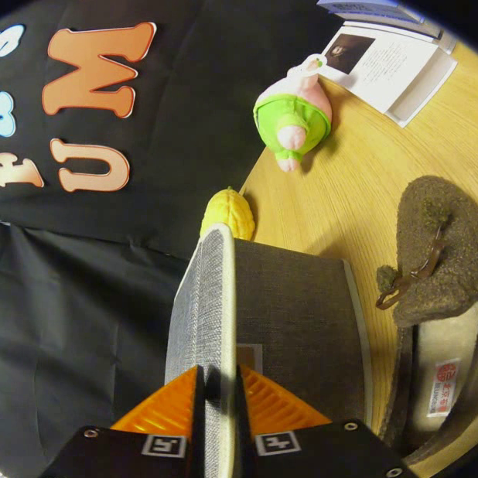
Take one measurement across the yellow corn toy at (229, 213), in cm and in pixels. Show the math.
True size ~ 11.6 cm
Edge pixels: (205, 211), (254, 216)
Size in pixels = sqrt((254 - 205)**2 + (216 - 211)**2) = 49 px
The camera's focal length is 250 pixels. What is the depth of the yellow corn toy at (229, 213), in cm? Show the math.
Depth = focal length * true size / size in pixels = 250 * 11.6 / 49 = 59.2 cm
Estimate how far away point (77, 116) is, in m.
0.552
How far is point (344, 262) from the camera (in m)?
0.273
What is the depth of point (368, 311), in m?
0.232
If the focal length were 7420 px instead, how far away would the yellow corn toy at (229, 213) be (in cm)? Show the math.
Depth = focal length * true size / size in pixels = 7420 * 11.6 / 49 = 1756.6 cm
